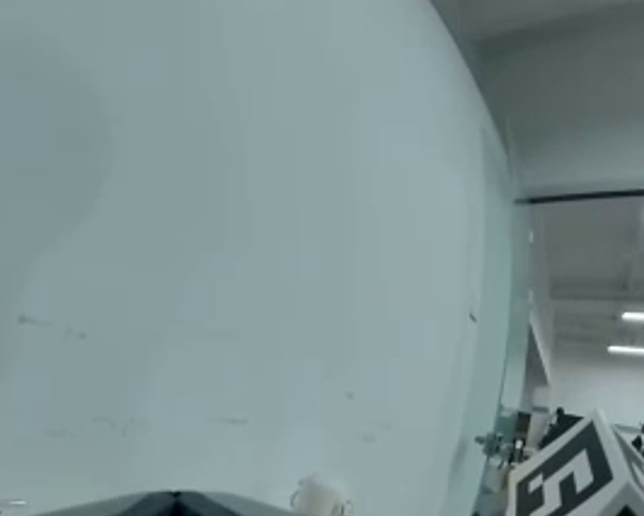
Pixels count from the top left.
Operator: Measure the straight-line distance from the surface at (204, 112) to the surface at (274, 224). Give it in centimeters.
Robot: 17.0
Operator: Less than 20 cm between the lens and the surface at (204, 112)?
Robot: No.
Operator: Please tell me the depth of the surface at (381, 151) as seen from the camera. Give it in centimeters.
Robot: 76.3
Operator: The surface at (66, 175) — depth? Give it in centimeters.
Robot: 28.3
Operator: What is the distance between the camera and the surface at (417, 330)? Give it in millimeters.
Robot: 843
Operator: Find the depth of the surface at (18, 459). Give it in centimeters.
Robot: 20.9
